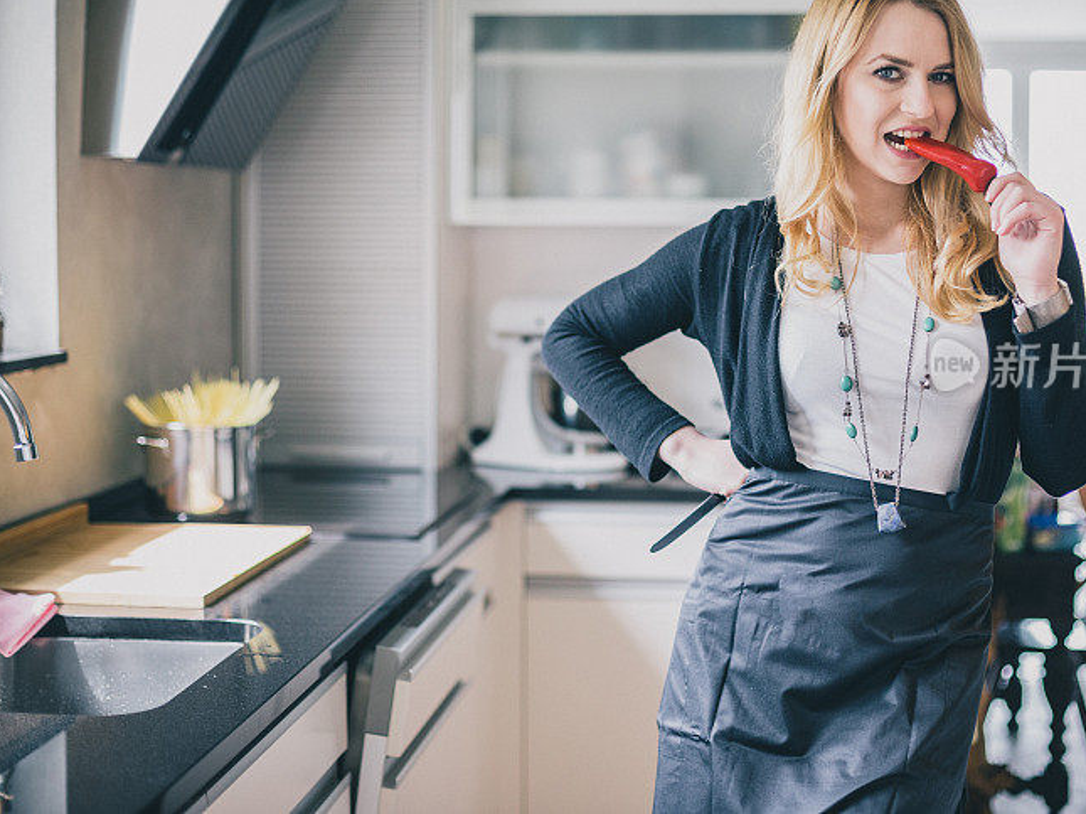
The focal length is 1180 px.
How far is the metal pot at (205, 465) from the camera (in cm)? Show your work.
Endpoints: (136, 444), (259, 444)
Physical size ≈ 20.3 cm
Size in pixels = 259 - 136 = 123 px
Distance = focal length * physical size / size in pixels = 1180 * 20.3 / 123 = 194.7 cm
